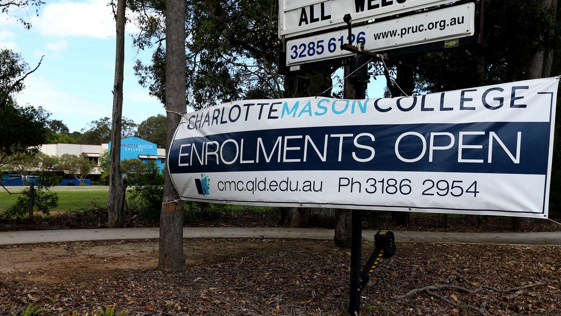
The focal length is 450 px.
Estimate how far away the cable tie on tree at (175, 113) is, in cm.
654.5
